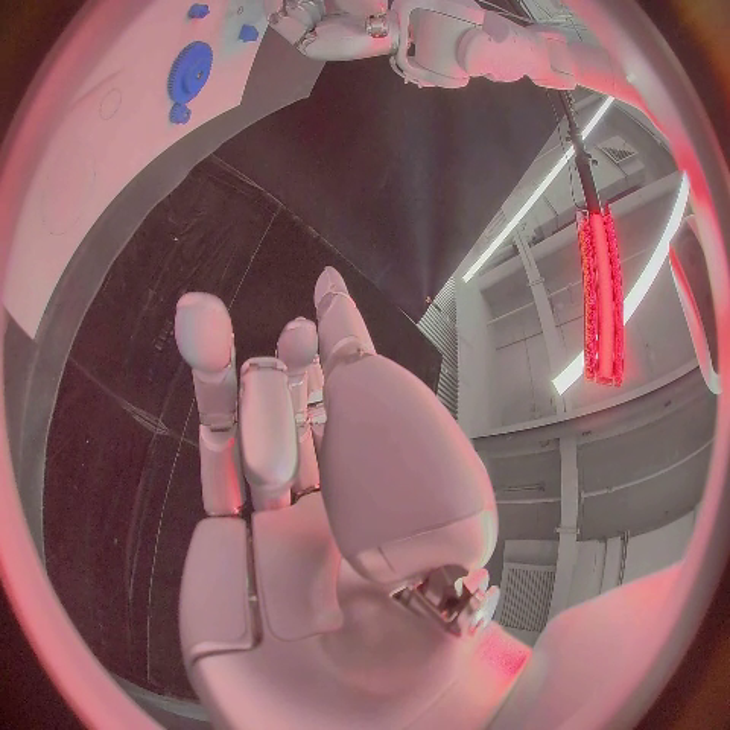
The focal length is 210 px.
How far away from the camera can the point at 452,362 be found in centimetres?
166.9

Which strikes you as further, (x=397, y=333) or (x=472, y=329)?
(x=472, y=329)

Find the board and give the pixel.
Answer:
[84, 184]

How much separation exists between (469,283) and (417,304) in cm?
159.3

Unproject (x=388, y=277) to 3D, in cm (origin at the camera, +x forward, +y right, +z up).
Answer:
(113.2, 17.3, 40.1)

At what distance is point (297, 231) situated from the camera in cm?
83.4

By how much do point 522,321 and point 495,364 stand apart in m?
0.66

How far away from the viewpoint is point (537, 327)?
81.80 inches

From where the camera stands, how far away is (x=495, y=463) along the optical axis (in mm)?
1739

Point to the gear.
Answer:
[189,69]

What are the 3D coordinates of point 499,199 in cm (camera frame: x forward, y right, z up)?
(88.6, 82.7, 77.4)

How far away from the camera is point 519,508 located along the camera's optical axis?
1.55m

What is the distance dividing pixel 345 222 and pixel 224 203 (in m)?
0.56

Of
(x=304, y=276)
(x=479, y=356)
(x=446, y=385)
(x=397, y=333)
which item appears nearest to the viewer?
(x=304, y=276)

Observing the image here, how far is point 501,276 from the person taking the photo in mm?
2461

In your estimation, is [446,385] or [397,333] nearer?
[397,333]

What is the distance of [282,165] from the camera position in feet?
2.31

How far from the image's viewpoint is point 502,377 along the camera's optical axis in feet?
7.11

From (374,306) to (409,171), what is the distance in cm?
57.3
